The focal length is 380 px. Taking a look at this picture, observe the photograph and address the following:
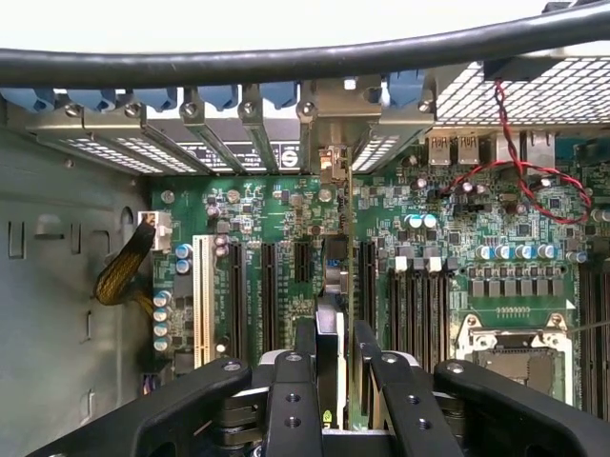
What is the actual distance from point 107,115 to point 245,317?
0.480 feet

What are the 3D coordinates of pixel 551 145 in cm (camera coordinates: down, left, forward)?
(-5.0, -14.1, 21.2)

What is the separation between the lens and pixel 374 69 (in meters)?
0.093

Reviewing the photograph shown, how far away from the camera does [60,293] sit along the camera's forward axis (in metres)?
0.160

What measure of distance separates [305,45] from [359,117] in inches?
1.80

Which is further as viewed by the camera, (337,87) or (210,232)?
(210,232)

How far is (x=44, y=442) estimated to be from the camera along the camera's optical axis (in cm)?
14.9

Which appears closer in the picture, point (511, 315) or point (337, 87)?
point (337, 87)

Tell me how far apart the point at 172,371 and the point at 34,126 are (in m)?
0.162

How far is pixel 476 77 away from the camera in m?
0.137

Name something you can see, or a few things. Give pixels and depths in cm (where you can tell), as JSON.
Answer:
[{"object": "gpu", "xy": [331, 285]}, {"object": "CPU socket", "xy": [515, 358], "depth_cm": 23.9}, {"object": "red-black wire", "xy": [519, 169]}]

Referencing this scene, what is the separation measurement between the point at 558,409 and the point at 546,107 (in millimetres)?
145

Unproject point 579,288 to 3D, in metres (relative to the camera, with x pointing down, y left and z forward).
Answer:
(0.037, -0.180, 0.242)

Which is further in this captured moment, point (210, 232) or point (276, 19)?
point (210, 232)

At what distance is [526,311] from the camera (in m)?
0.240

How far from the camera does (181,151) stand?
174 millimetres

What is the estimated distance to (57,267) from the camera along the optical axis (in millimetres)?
159

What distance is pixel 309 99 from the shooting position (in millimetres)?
127
